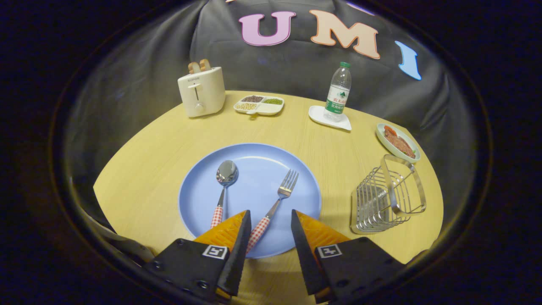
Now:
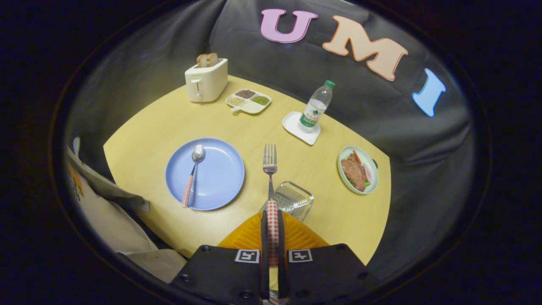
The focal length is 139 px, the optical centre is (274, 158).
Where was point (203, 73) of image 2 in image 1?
[202, 76]
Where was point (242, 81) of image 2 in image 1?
[240, 92]
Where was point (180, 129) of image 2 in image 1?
[186, 147]
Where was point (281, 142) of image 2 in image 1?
[322, 134]
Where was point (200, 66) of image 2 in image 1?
[194, 72]
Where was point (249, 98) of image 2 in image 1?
[260, 101]
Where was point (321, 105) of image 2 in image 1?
[345, 87]
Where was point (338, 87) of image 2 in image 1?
hidden
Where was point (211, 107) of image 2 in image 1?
[217, 119]
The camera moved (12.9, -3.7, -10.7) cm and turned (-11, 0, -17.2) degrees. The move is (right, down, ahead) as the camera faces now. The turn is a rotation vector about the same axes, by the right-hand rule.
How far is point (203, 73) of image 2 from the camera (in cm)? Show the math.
Same point in image 1: (202, 76)
Lens distortion: too large to triangulate
Depth by eye ≈ 34.2 cm
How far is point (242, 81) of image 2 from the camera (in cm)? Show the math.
Same point in image 1: (240, 92)
Lens distortion: too large to triangulate
Depth by eye ≈ 61.5 cm
